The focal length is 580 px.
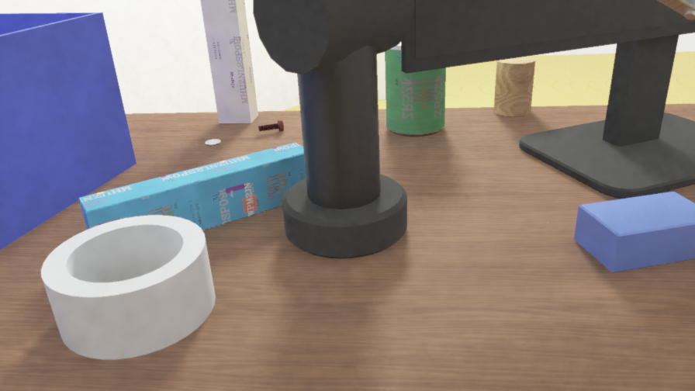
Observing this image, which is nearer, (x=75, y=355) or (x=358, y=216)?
(x=75, y=355)

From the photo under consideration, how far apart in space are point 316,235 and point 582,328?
20.1cm

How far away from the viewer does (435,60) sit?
493 millimetres

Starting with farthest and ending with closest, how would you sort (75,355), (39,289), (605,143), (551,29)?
(605,143) → (551,29) → (39,289) → (75,355)

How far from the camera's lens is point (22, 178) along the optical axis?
1.702 ft

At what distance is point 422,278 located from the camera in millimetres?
430

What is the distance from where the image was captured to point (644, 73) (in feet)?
1.943

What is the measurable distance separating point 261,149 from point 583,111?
1.403 feet

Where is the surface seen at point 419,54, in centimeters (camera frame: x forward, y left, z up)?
(48.5, -6.0, 11.8)

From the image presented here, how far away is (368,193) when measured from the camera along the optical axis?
46.5 cm

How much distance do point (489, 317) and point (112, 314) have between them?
0.241 metres

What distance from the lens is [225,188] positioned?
51.3 centimetres

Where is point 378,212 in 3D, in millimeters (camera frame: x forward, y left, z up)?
(454, -24, -14)

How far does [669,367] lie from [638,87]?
0.355m

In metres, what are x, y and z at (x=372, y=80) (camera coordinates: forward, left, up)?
(0.434, -0.019, 0.087)

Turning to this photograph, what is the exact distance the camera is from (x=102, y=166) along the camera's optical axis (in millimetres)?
617

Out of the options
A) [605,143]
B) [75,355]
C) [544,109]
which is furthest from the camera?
[544,109]

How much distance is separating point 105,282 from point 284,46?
218 millimetres

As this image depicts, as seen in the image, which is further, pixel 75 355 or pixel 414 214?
pixel 414 214

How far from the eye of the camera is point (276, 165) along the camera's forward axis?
21.01 inches

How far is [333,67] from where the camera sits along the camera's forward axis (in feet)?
1.356

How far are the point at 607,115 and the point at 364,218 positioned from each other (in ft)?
1.117
